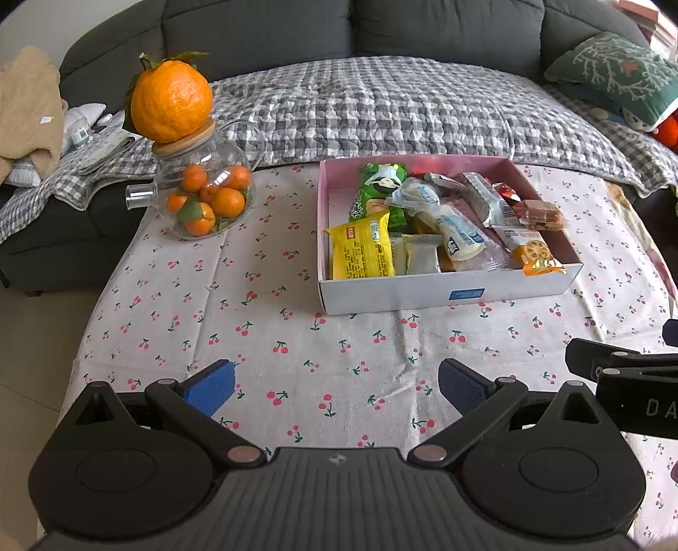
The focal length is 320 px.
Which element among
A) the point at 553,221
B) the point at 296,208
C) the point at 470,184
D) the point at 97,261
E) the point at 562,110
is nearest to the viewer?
the point at 553,221

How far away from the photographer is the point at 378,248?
0.892ft

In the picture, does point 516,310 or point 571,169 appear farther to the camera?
point 571,169

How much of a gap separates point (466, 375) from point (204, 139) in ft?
1.14

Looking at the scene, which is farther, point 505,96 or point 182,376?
point 505,96

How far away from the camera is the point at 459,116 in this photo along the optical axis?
0.40 metres

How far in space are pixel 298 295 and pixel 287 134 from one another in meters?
0.25

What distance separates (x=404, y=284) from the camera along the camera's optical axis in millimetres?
247

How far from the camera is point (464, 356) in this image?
9.44 inches

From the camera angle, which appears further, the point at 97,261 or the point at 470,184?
the point at 97,261

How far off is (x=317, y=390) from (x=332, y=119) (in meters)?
0.36

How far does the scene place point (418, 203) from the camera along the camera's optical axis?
287mm

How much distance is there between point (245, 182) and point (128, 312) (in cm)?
21.6

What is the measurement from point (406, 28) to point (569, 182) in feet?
1.95

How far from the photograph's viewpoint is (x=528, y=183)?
12.26 inches

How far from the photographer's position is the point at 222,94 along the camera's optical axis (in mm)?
613

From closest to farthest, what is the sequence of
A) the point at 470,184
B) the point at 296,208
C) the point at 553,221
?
the point at 553,221
the point at 470,184
the point at 296,208

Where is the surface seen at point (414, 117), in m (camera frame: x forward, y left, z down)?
(0.400, -0.114, -0.247)

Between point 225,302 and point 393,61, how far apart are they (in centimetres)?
71.7

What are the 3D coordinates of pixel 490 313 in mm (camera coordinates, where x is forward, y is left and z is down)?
(261, -140, 24)

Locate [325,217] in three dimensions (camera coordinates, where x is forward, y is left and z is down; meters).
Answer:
(0.328, 0.011, -0.074)

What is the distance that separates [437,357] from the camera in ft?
0.80

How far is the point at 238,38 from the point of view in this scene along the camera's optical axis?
2.152ft
